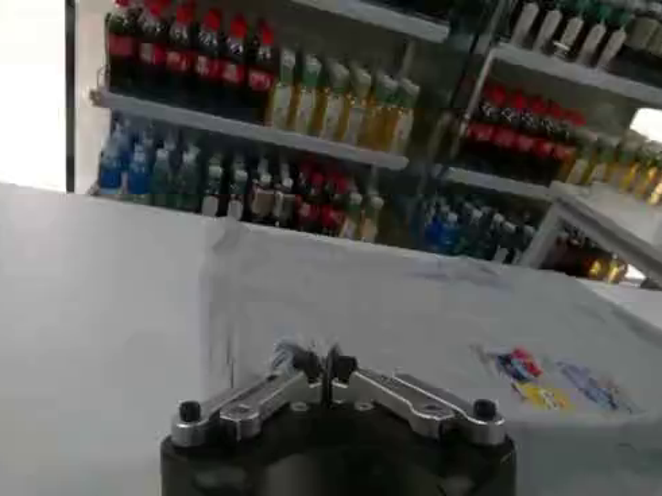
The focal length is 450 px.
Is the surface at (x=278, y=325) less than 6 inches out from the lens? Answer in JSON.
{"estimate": false}
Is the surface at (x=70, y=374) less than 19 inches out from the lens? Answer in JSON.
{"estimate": true}
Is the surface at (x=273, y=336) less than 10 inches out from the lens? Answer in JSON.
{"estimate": false}
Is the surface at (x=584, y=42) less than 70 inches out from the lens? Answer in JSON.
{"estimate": true}
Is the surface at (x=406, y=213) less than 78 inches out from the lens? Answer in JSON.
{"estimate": true}
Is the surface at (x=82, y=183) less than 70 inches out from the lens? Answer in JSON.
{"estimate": true}
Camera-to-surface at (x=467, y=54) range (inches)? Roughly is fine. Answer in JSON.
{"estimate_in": 45}
